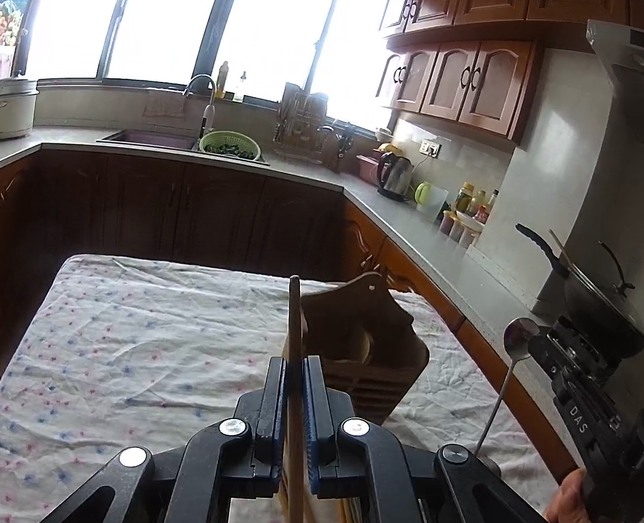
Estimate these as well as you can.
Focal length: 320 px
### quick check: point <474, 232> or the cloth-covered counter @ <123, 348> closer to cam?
the cloth-covered counter @ <123, 348>

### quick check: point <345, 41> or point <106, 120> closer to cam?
point <106, 120>

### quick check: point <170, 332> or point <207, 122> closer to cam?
point <170, 332>

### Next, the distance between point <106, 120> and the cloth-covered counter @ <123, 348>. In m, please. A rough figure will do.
1.7 m

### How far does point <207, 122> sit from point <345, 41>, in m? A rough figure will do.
1.1 m

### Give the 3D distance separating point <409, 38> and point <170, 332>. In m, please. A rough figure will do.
1.8 m

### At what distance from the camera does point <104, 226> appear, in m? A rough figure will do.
1.2 m

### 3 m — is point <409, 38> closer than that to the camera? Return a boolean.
true

